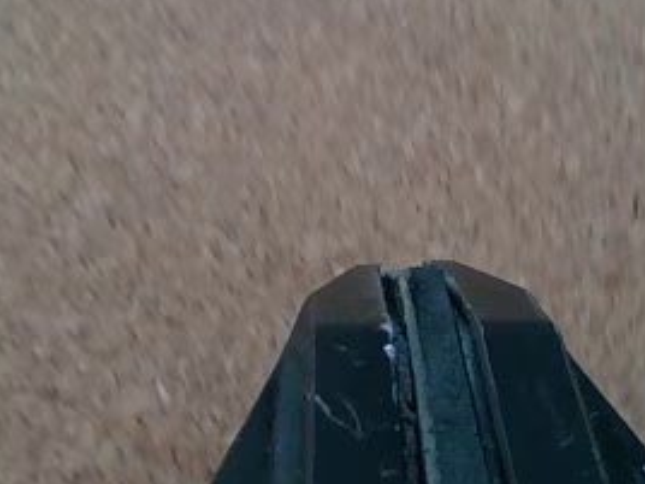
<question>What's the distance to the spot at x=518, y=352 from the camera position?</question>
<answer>7 centimeters.</answer>
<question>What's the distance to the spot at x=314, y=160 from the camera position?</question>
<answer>15 centimeters.</answer>
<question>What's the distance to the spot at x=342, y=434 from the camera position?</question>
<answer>7 centimeters.</answer>
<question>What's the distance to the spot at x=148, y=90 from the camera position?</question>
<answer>16 centimeters.</answer>
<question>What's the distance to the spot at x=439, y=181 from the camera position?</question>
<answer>15 centimeters.</answer>
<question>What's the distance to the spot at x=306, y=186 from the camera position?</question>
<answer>15 centimeters.</answer>
